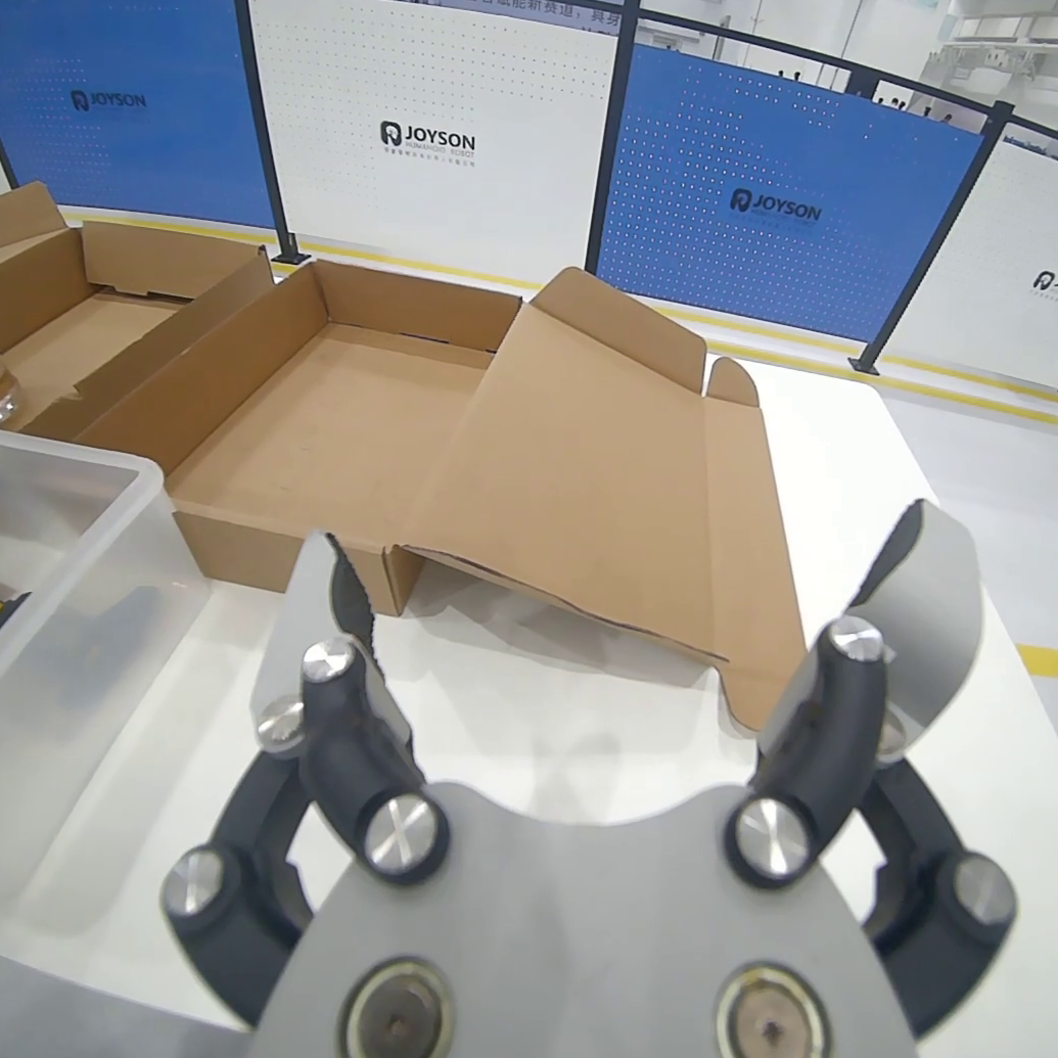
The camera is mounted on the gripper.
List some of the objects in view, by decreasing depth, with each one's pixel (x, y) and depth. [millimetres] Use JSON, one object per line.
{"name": "blue barrier panel", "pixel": [745, 192], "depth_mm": 2056}
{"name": "open cardboard box", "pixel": [570, 448], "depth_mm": 366}

